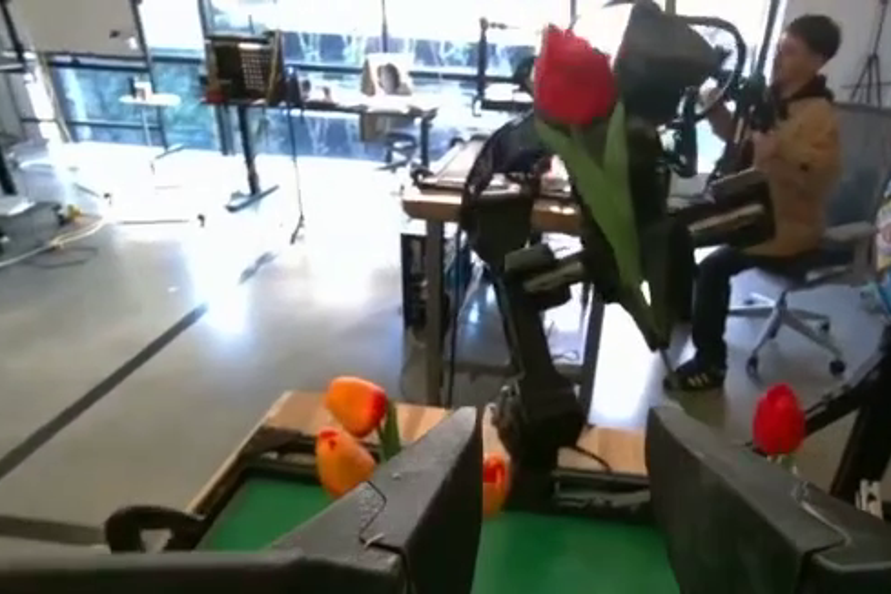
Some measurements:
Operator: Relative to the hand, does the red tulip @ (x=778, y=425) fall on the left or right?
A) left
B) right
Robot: B) right
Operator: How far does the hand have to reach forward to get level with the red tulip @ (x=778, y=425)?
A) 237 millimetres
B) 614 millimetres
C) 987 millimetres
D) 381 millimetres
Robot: A) 237 millimetres
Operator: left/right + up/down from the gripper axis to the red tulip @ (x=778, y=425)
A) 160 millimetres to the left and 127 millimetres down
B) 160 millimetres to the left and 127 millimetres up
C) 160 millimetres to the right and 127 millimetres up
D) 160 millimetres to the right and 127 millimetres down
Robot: D) 160 millimetres to the right and 127 millimetres down
